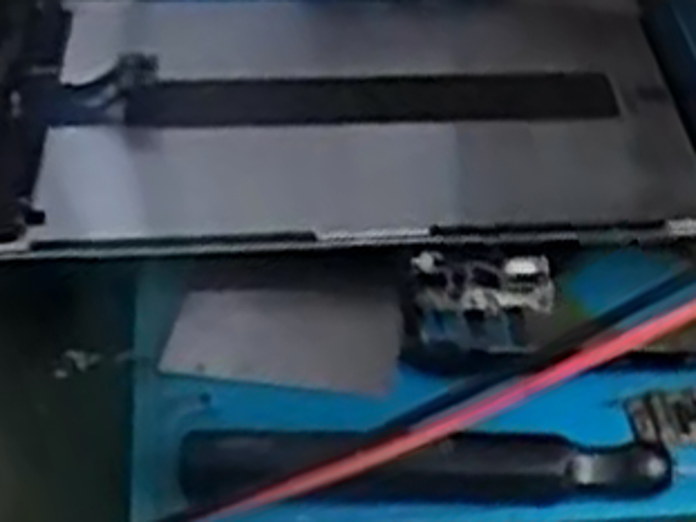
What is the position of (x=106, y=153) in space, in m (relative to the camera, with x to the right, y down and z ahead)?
(-0.078, -0.034, 0.512)

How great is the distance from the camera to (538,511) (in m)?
0.39

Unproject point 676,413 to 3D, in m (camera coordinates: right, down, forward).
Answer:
(0.089, 0.041, 0.421)

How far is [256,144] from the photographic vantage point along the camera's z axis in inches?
20.37

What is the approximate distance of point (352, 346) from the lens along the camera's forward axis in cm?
44.6

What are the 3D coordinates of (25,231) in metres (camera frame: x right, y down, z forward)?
(-0.092, -0.008, 0.455)

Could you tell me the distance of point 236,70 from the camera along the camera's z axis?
562 mm

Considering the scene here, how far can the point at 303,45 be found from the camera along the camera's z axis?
582mm

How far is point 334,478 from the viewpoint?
0.37 m

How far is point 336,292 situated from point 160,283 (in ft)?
0.17

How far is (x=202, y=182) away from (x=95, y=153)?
0.04m

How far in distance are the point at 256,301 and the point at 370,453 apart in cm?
10.2

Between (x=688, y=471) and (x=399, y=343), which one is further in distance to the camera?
(x=399, y=343)

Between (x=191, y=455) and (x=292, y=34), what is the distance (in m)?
0.23

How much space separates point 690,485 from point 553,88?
173mm

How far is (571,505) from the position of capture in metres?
0.39

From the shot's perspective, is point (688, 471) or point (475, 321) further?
point (475, 321)

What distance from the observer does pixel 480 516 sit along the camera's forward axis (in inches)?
15.37

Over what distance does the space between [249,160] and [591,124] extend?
113 millimetres

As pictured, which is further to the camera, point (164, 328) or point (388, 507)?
point (164, 328)

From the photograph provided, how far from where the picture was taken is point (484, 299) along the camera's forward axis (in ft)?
1.49
